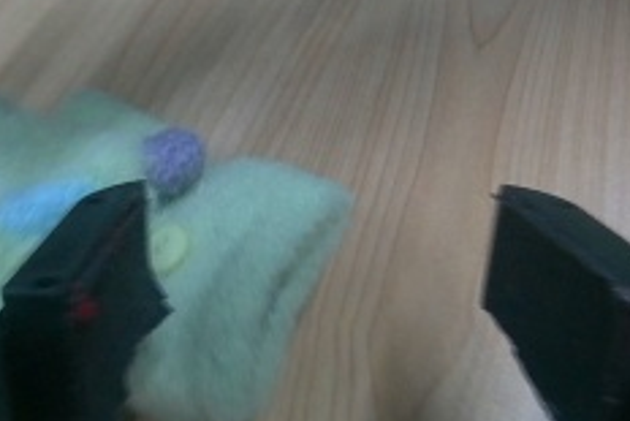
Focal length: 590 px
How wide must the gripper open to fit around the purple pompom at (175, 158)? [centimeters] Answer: I'd say 1.7 cm.
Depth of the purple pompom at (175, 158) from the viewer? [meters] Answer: The camera is 0.164 m from the purple pompom at (175, 158).
